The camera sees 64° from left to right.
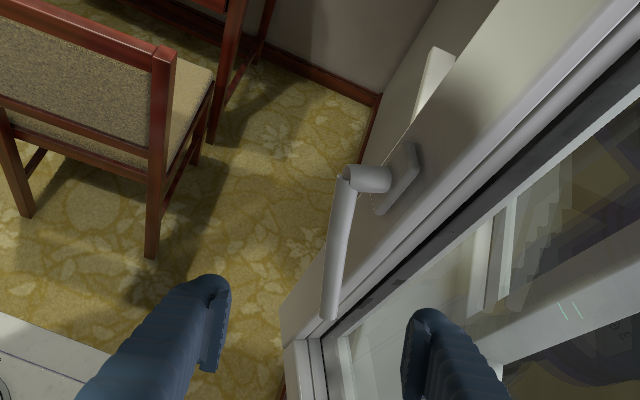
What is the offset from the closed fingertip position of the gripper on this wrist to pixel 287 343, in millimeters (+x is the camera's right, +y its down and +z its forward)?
(-41, 115, 397)

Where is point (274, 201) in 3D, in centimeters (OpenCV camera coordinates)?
(-16.9, 0.6, 191.6)

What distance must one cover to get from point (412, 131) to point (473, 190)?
0.204 ft

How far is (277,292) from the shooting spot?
1741 mm

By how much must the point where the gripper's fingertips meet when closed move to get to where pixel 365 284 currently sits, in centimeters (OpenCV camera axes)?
(4.8, 0.7, 22.0)

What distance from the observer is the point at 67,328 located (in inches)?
58.78

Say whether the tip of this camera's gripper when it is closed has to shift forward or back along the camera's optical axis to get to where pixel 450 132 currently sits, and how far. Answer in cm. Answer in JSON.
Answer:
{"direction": "forward", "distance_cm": 4.2}

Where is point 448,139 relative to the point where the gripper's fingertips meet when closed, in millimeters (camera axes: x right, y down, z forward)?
(86, -116, 44)

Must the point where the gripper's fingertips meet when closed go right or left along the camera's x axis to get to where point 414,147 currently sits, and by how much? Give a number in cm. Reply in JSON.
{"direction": "right", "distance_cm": 7.1}

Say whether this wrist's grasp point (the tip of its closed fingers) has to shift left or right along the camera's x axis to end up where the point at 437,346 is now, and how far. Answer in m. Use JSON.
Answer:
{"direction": "right", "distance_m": 0.059}

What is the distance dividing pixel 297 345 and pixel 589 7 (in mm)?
529

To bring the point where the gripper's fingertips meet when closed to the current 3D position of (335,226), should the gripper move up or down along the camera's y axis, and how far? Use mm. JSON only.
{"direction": "up", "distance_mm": 56}

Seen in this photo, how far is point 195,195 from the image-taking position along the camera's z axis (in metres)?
1.831

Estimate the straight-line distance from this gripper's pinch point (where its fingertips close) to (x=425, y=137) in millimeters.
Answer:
160

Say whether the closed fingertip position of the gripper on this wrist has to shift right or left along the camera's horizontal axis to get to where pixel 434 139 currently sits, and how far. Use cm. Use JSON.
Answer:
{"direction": "right", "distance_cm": 8.1}

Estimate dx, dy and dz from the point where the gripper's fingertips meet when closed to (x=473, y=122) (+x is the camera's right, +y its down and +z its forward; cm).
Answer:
(9.5, -12.3, 1.9)

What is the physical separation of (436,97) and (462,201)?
80 mm

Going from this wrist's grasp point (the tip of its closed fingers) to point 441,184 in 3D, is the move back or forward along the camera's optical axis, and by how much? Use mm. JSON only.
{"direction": "forward", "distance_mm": 58}

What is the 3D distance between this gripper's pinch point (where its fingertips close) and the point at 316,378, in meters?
0.383

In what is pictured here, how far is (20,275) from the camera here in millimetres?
1526
